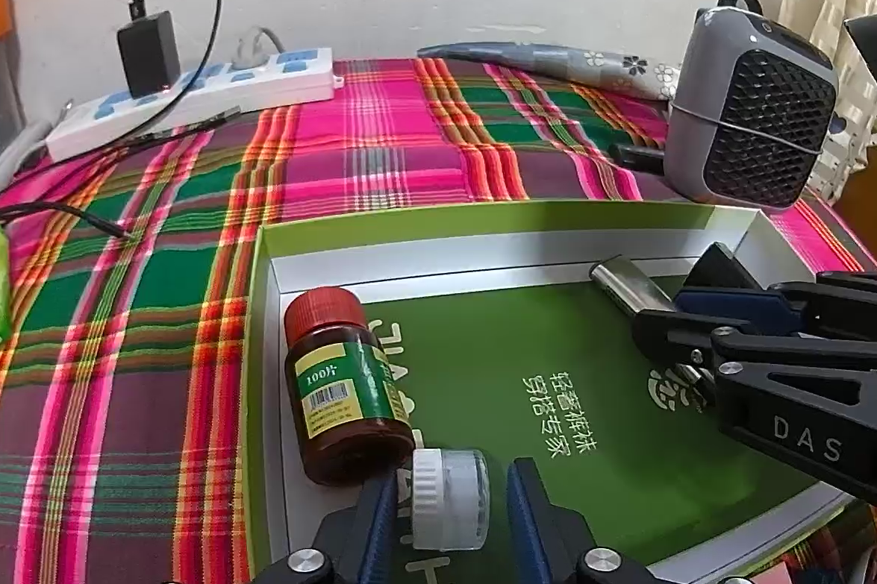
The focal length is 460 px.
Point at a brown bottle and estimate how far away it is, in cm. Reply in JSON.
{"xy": [347, 407], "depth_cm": 11.2}
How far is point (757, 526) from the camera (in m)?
0.129
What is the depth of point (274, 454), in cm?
12.5
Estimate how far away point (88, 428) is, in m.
0.132
